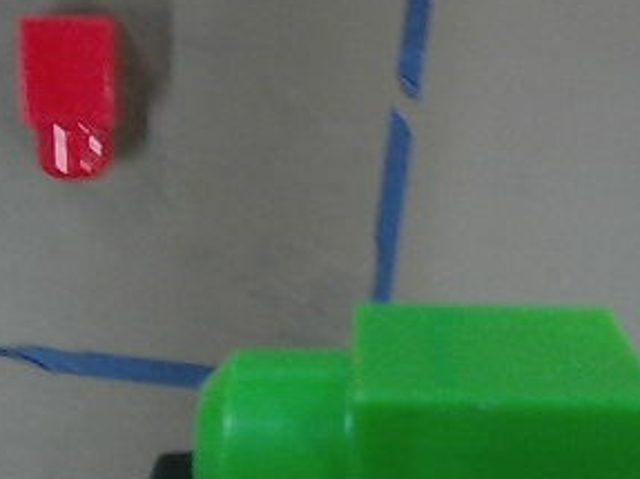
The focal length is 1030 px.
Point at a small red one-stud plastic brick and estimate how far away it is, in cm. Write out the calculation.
Position in the image: (68, 52)
Edge pixels: (69, 16), (69, 179)
Size in pixels = 179 - 16 = 163 px
Actual size ≈ 5.8 cm
Depth = focal length * actual size / size in pixels = 1030 * 5.8 / 163 = 36.7 cm
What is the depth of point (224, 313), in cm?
40.2
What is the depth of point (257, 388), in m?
0.13
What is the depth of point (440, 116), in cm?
40.0
